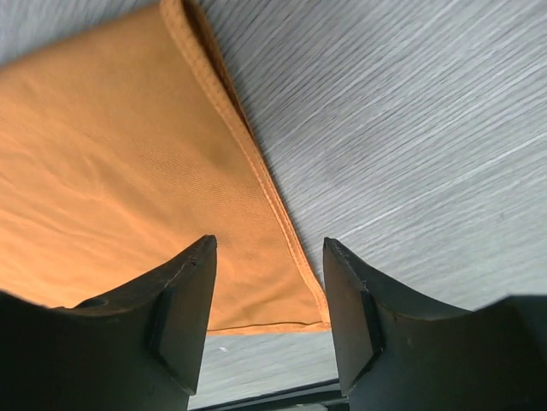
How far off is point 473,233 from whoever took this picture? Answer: 7.2 inches.
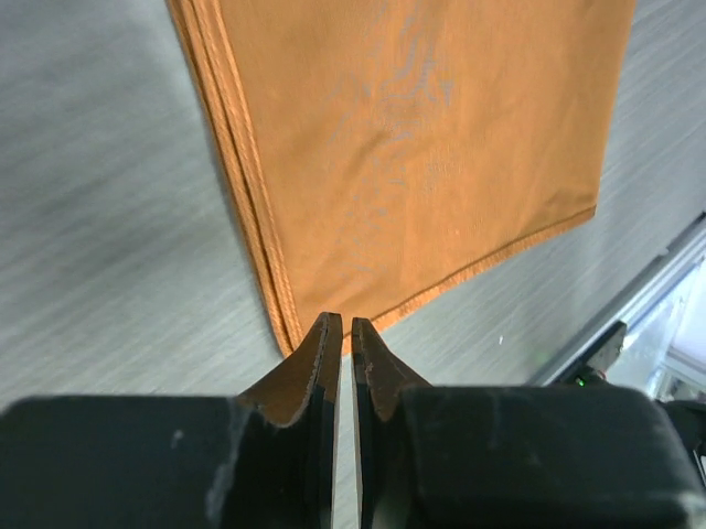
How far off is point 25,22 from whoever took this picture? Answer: 4.3 inches.
